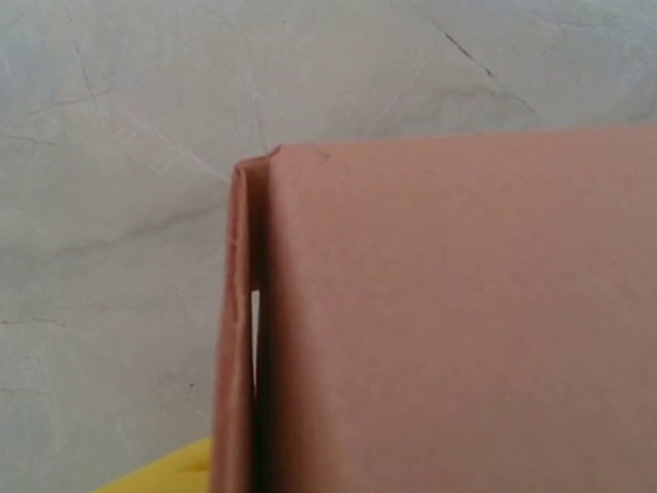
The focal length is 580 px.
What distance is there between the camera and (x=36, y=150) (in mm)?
134

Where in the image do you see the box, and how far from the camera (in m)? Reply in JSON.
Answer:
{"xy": [494, 370], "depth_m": 0.057}

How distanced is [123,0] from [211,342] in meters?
0.093

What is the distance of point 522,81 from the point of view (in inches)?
6.51

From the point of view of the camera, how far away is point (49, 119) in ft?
0.449

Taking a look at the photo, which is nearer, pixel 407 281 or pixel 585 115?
pixel 407 281

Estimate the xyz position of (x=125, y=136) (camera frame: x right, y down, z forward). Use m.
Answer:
(-0.051, -0.028, 0.140)

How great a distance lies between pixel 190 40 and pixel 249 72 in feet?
0.059

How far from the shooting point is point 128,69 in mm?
144

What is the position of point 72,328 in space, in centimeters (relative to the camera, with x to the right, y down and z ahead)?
(-5.9, 1.9, 12.7)

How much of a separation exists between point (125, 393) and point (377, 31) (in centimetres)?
11.5

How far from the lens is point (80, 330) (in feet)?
0.416

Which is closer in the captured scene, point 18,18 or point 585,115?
point 18,18

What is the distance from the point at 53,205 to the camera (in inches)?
5.21

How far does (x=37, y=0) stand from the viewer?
144 millimetres

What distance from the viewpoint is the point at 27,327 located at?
0.409 feet

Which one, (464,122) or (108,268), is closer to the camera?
(108,268)

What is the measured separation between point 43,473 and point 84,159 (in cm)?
7.3
